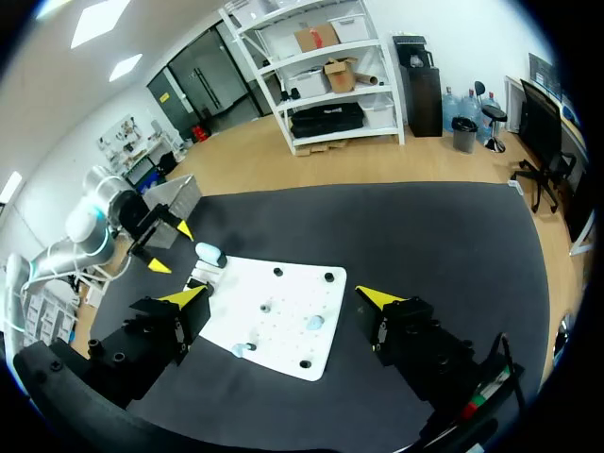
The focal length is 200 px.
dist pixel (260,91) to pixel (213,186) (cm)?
223.8 cm

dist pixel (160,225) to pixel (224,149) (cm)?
302.0 cm

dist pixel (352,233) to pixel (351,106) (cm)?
188.0 cm

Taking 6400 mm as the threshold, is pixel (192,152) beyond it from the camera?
no

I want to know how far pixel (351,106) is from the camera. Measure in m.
The depth is 1.693 m.

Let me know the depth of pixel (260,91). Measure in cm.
318.9 cm or so.

